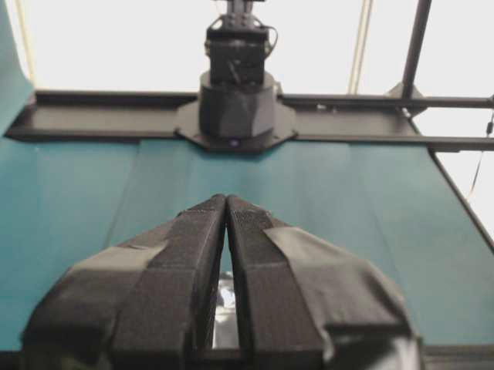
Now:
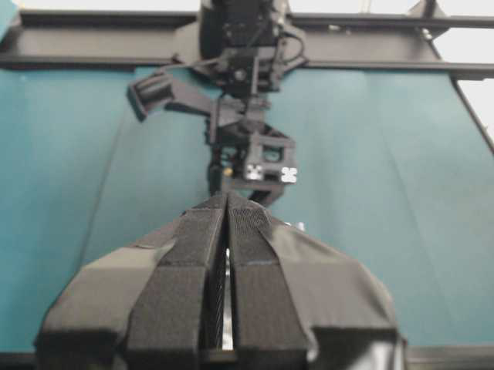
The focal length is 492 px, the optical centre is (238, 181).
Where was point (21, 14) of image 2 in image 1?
[37, 94]
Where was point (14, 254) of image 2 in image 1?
[21, 300]
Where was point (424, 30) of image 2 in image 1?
[403, 109]
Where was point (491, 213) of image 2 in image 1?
[467, 264]
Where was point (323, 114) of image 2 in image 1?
[311, 179]
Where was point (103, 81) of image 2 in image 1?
[110, 151]
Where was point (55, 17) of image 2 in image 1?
[69, 97]
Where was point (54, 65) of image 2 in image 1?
[66, 137]
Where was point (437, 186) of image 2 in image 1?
[417, 242]
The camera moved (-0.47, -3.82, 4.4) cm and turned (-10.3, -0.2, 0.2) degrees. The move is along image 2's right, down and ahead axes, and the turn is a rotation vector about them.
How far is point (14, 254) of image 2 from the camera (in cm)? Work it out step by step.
In image 1: (21, 300)
Lens distortion: small
Without the rotation = (21, 300) rotated by (10.3, 0.2, -0.2) degrees = (29, 210)
Disparity in y = 210 − 254 = -44 px
Pixels from centre = 210 − 181 = 29 px
Depth = (focal length × move down − pixels from centre × move ahead) ÷ disparity = (492 × (-3.82) − 29 × 4.4) ÷ (-44) = (-1879.44 − 127.6) ÷ (-44) = -2007.04 ÷ (-44) = 45.6 cm
